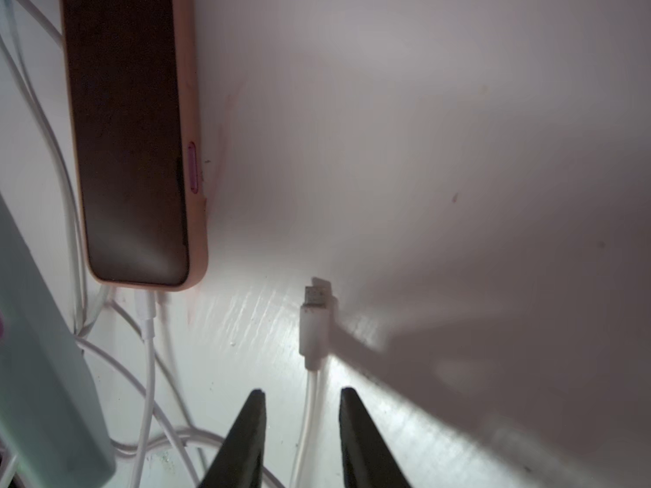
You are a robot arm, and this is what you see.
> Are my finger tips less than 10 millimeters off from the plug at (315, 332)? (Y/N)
N
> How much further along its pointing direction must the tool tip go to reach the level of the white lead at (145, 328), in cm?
Something like 5.7 centimeters.
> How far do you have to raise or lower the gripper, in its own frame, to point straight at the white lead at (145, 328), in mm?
Shift 21 millimeters down.
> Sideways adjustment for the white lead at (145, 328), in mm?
My estimate is 82 millimeters to the left.
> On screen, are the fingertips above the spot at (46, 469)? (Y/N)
Y.
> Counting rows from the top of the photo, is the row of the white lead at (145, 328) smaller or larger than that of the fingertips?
The row number is smaller for the white lead at (145, 328).
